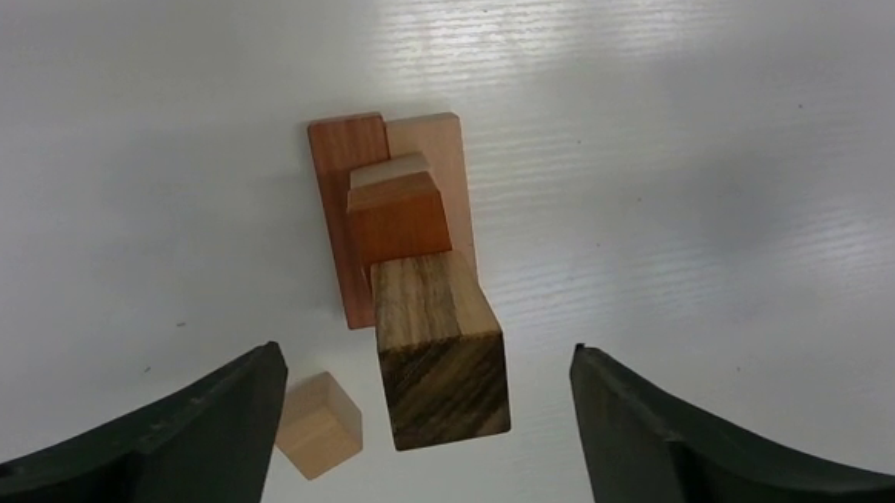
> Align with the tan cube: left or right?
left
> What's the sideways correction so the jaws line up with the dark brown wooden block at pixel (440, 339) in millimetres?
4 mm right
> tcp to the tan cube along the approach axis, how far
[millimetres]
38 mm
